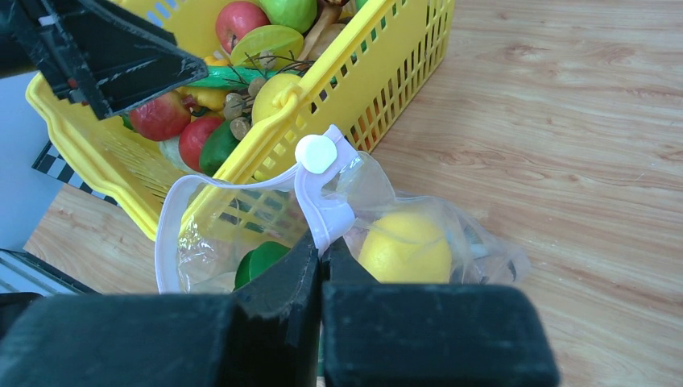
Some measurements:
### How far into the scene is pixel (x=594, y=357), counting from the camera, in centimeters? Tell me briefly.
Looks like 34.7 centimeters.

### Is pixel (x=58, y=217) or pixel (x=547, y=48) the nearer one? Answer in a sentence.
Pixel (x=547, y=48) sits closer.

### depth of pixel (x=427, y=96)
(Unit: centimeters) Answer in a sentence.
That's 51.4 centimeters.

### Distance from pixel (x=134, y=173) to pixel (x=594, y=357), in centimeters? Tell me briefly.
Around 49.9 centimeters, point to point.

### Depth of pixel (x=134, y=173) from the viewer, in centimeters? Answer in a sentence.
I'd estimate 34.3 centimeters.

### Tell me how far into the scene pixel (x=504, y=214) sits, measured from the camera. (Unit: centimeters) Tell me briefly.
About 42.3 centimeters.

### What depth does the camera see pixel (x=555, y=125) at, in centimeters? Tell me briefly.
Looks like 44.5 centimeters.

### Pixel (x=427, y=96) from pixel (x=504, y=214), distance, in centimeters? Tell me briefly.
About 20.6 centimeters, straight-line.

